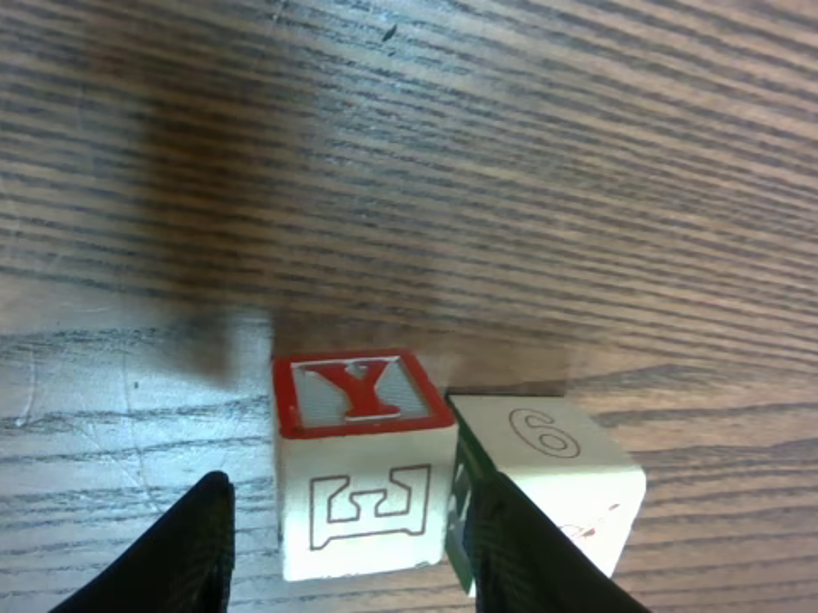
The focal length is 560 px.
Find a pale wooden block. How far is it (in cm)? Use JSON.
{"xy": [367, 419], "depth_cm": 9.5}
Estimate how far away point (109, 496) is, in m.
0.118
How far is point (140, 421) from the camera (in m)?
0.112
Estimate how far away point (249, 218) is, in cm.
10.1
